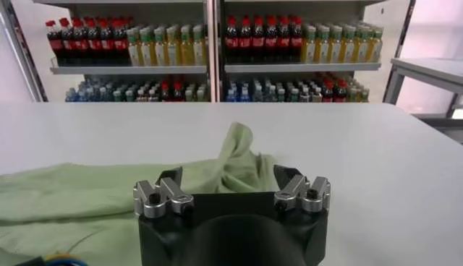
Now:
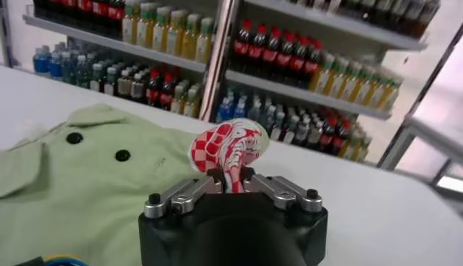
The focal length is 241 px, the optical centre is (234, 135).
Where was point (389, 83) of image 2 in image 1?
[371, 35]
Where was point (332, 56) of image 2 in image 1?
[313, 27]
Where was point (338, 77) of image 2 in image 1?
[323, 43]
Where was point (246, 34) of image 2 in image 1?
[233, 29]
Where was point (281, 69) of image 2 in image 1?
[271, 50]
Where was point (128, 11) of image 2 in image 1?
[131, 40]
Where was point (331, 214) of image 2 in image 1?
[316, 133]
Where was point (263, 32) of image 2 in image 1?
[247, 23]
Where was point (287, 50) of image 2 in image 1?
[272, 33]
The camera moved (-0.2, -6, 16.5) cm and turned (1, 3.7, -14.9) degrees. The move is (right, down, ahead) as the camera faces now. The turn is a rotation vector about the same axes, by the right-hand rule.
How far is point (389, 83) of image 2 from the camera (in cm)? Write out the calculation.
Same point in image 1: (371, 35)
Lens distortion: small
Without the rotation = (371, 35) rotated by (-1, -3.7, 14.9) degrees = (370, 78)
Disparity in x = 370 - 389 = -19 px
Pixels from centre = 370 - 234 = 136 px
Depth = (focal length * move right - pixels from centre * move ahead) / disparity = (241 * (-0.2) - 136 * 16.5) / (-19) = (-48.2 - 2244) / (-19) = -2292.2 / (-19) = 120.6 cm
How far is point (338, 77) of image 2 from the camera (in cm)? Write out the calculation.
Same point in image 1: (323, 43)
Lens distortion: small
Without the rotation = (323, 43) rotated by (-1, -3.7, 14.9) degrees = (325, 73)
Disparity in x = 325 - 338 = -13 px
Pixels from centre = 325 - 234 = 91 px
Depth = (focal length * move right - pixels from centre * move ahead) / disparity = (241 * (-0.2) - 91 * 16.5) / (-13) = (-48.2 - 1501.5) / (-13) = -1549.7 / (-13) = 119.2 cm
